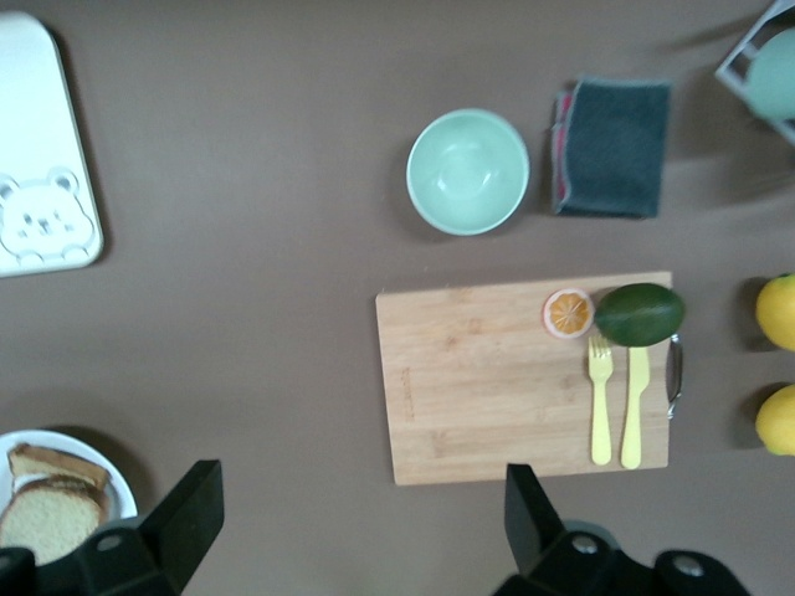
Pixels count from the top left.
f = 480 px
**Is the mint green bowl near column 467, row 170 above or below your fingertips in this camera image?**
above

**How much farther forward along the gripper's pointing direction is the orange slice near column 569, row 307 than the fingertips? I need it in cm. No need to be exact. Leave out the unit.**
37

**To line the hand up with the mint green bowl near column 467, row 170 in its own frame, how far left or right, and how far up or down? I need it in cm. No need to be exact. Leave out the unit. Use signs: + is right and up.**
9, 16

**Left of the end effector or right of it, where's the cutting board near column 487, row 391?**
right

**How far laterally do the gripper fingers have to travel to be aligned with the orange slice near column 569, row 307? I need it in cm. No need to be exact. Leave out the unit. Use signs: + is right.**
20

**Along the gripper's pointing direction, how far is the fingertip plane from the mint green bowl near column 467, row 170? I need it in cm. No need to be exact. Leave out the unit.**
37

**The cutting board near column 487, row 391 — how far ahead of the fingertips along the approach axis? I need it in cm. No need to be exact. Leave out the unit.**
39

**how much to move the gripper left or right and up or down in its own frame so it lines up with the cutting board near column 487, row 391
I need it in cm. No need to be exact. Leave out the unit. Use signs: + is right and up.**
12, -9

